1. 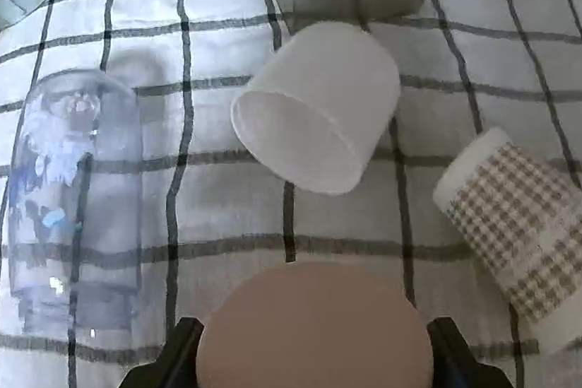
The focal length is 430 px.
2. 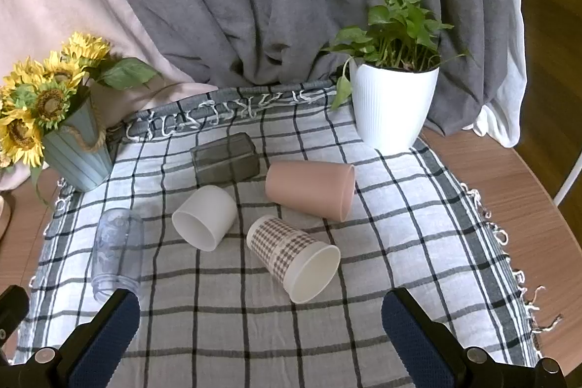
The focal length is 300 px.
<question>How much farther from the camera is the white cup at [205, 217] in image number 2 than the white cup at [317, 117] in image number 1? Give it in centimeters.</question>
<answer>18.0</answer>
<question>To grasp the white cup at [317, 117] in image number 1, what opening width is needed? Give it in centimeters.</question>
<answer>6.1</answer>
